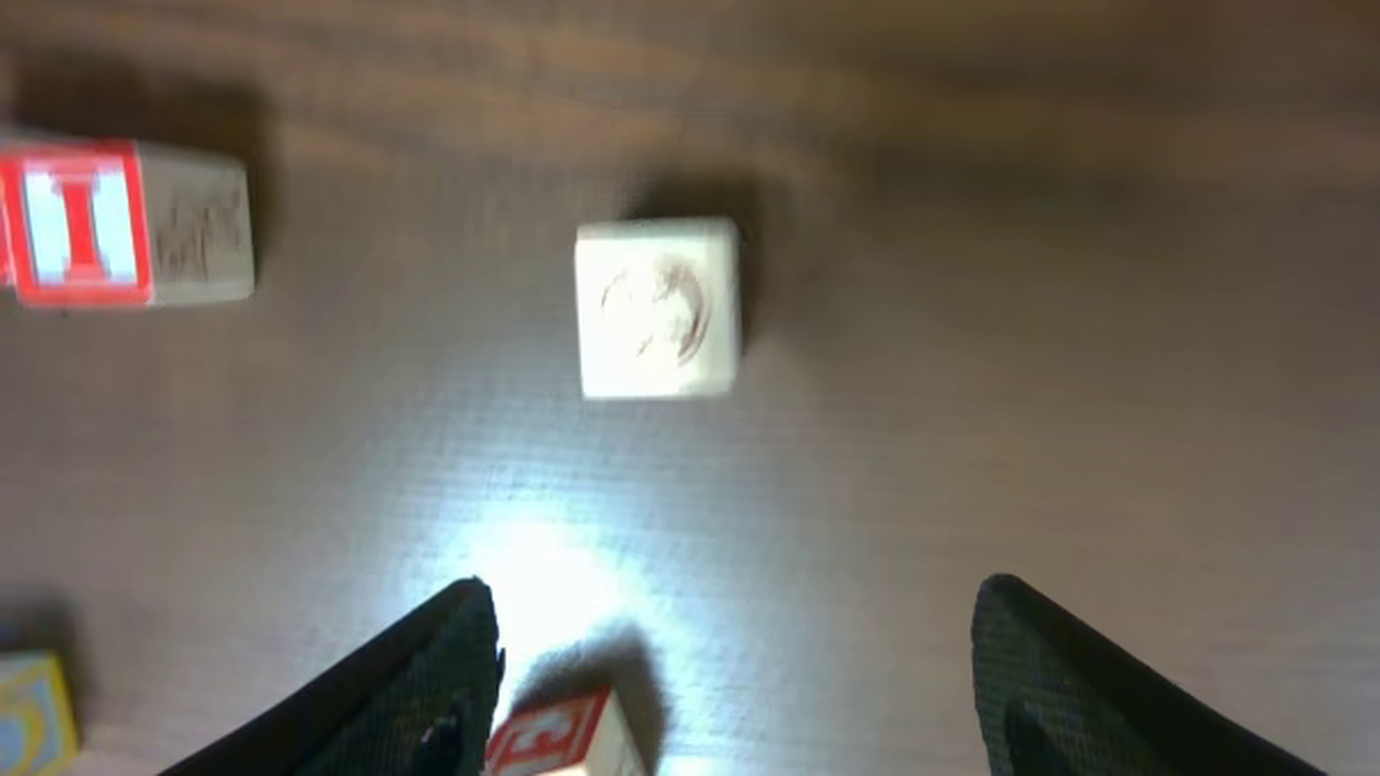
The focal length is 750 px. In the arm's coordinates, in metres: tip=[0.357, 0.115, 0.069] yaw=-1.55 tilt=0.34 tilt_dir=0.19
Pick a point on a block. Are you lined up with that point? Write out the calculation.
Block: pixel (653, 264)
Going straight down, the gripper lands at: (746, 475)
Error right in the picture ~ -0.016 m
Error up in the picture ~ 0.048 m
Picture right, in the arm's axes = (cos(yaw), sin(yaw)) = (cos(-1.55), sin(-1.55)) = (0.021, -1.000)
Picture up, in the arm's axes = (-sin(yaw), cos(yaw)) = (1.000, 0.021)
Move = error right * picture right + error up * picture up = -0.016 * (0.021, -1.000) + 0.048 * (1.000, 0.021) = (0.048, 0.017) m
Target = tip + move = (0.357, 0.115) + (0.048, 0.017) = (0.405, 0.132) m
Distance to move = sqrt(0.048**2 + 0.017**2) = 0.051 m
Lined up (within 0.02 m)? 0.051 >= 0.02, so no
